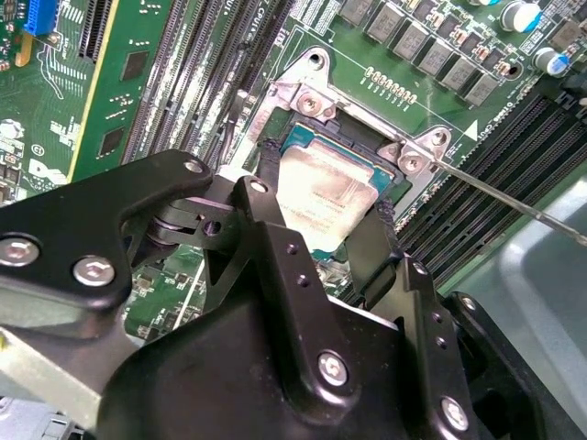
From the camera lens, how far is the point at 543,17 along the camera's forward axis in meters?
0.117

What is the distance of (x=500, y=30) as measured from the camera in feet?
0.390

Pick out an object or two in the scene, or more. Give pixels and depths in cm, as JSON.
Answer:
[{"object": "cpu", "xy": [323, 188], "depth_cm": 14.4}]

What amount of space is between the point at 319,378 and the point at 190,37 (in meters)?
0.114

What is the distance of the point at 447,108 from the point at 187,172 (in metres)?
0.098

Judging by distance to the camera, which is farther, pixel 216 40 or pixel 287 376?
pixel 216 40

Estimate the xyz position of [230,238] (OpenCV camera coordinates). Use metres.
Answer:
(-0.018, 0.006, 0.107)

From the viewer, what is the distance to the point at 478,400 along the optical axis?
0.095 m

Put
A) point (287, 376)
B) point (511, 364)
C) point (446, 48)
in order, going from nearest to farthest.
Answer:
1. point (287, 376)
2. point (511, 364)
3. point (446, 48)

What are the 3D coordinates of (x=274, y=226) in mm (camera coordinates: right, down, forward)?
(-4, 2, 87)

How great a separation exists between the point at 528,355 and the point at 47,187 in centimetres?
21.3

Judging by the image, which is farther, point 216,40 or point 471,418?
point 216,40

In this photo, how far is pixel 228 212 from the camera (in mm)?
103

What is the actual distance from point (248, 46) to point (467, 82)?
7.6cm

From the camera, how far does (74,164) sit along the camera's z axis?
0.116 meters

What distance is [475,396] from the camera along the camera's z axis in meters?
0.095

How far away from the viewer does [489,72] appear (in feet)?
0.413

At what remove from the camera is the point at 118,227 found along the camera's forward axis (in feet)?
0.237
